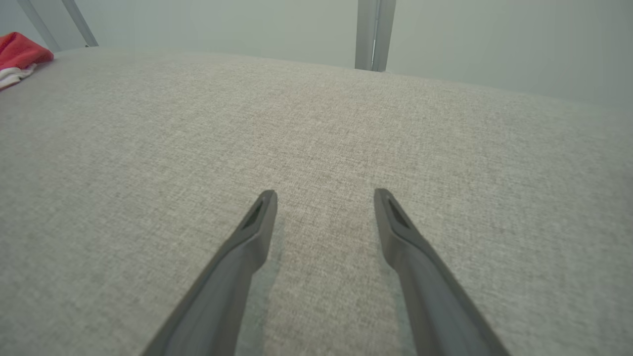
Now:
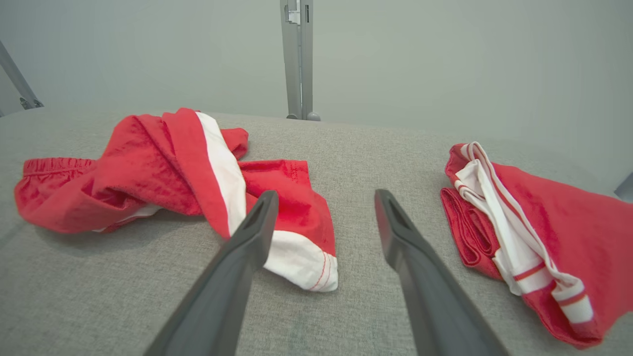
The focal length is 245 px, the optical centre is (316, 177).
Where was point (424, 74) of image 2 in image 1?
[566, 22]
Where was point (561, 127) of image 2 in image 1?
out of view
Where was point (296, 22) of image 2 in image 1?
out of view
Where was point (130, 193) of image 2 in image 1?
moved
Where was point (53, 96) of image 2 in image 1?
[110, 43]
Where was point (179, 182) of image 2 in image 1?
moved
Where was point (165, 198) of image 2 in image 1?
moved
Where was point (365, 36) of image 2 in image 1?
out of view
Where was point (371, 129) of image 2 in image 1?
[506, 90]
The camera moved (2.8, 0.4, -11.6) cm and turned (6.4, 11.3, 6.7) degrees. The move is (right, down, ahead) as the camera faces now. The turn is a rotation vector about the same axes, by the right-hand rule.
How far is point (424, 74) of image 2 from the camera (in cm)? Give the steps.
Match in image 1: (566, 22)
Lens distortion: too large to triangulate
Depth by eye ≈ 55.0 cm
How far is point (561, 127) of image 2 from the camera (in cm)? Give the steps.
Match in image 1: out of view, so can't triangulate
Depth by eye ≈ 55.3 cm
